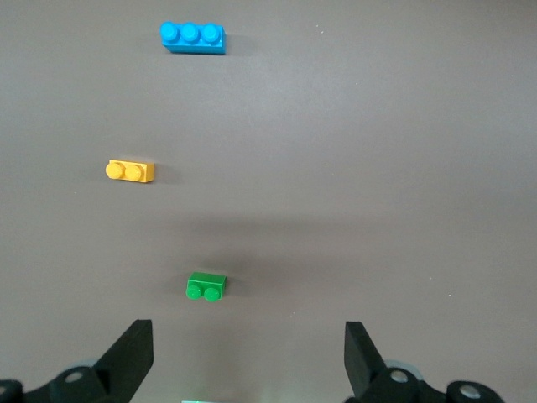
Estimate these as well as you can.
If a banner gradually covered the image from the bottom up, which of the yellow block at (130, 171) or the green brick at (205, 287) would be hidden first?
(a) the green brick
(b) the yellow block
a
If a right-to-left scan line sweeps across the photo, does it pass the gripper before or after the yellow block at (130, 171)?
(a) after
(b) before
b
If the robot collected items in top-down order as shown in the photo, which of the yellow block at (130, 171) or the green brick at (205, 287) would be collected later?
(a) the green brick
(b) the yellow block
a
